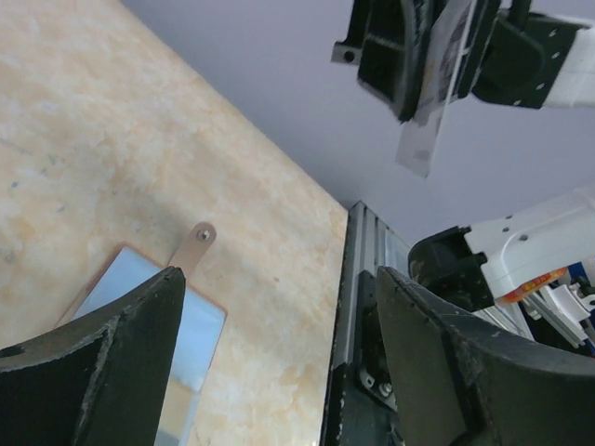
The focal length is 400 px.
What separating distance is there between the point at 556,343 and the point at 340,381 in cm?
124.4

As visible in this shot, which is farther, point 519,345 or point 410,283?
point 410,283

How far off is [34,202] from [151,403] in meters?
0.232

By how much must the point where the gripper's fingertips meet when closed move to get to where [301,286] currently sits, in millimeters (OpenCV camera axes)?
(11, 52, 301)

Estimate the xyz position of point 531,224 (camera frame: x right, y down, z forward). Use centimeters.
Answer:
(22.4, 0.1, 39.4)

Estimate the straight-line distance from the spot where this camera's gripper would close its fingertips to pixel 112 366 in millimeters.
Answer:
74

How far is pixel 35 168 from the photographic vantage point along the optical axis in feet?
0.962

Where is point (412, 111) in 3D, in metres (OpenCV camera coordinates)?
(0.044, -0.043, 0.156)

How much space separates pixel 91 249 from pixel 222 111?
356mm

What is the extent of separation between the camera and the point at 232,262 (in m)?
0.390

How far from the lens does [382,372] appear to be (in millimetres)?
423

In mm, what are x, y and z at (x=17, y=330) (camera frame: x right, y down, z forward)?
(-159, 61, 218)

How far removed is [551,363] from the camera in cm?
6.4

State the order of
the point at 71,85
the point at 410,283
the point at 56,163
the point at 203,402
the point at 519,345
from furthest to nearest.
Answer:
the point at 71,85 > the point at 56,163 > the point at 203,402 > the point at 410,283 > the point at 519,345

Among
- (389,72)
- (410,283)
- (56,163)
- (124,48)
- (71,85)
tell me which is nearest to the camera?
(410,283)

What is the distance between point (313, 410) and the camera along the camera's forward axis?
1.128 feet

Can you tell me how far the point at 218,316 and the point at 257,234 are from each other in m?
0.152

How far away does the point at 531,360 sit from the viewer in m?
0.068

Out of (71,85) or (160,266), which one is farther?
(71,85)

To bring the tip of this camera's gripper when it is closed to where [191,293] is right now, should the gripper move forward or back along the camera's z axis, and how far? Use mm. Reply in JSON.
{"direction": "forward", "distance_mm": 162}

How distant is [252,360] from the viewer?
33.1cm

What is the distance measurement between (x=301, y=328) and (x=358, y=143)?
0.404 m

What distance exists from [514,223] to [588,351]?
141.2 cm

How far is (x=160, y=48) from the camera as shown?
580 millimetres

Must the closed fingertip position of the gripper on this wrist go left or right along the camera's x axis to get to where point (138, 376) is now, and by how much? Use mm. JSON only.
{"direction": "left", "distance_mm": 33}

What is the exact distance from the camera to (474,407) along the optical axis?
2.91 inches

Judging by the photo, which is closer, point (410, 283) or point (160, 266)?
point (410, 283)
